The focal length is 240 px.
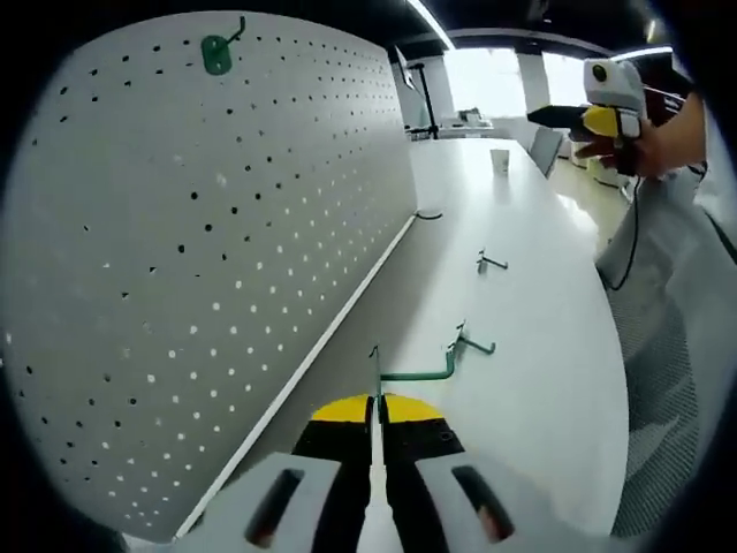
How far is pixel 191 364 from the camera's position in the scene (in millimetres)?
136

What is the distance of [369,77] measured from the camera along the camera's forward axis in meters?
0.28

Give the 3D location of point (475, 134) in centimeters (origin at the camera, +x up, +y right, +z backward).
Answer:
(206.2, 144.9, -274.5)

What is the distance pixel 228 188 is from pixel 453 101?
5621 mm

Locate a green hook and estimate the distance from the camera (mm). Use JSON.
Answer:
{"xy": [417, 376], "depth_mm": 220}

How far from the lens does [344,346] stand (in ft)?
0.88

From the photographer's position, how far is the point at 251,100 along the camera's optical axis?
142mm

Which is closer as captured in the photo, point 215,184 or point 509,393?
point 215,184

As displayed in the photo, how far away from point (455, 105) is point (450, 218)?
5267mm

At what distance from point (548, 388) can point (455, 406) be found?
9.3 centimetres

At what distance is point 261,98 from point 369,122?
0.19 metres

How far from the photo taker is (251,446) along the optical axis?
0.18 meters

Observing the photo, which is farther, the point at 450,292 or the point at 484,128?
the point at 484,128

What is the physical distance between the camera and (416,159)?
107.1cm

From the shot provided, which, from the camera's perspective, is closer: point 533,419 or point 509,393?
point 533,419

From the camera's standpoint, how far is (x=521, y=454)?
13.0 cm

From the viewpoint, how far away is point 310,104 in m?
0.20

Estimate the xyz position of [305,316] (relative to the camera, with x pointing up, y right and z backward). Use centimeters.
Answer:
(-3.7, -6.9, -24.8)
